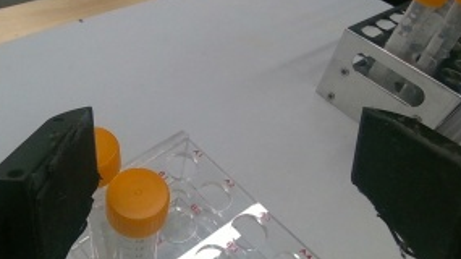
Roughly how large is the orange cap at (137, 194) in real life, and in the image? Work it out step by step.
True span ≈ 2.2 cm
Opposite edges: (137, 169), (137, 237)
Span in pixels = 237 − 169 = 68 px
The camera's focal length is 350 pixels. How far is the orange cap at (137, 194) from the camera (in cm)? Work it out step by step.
Distance = focal length × true span / span in pixels = 350 × 2.2 / 68 = 11.3 cm
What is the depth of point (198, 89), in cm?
33.5
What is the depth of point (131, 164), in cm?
18.1
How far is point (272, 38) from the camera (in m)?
0.412
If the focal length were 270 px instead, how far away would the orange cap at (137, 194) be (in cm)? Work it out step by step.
Distance = focal length × true span / span in pixels = 270 × 2.2 / 68 = 8.7 cm
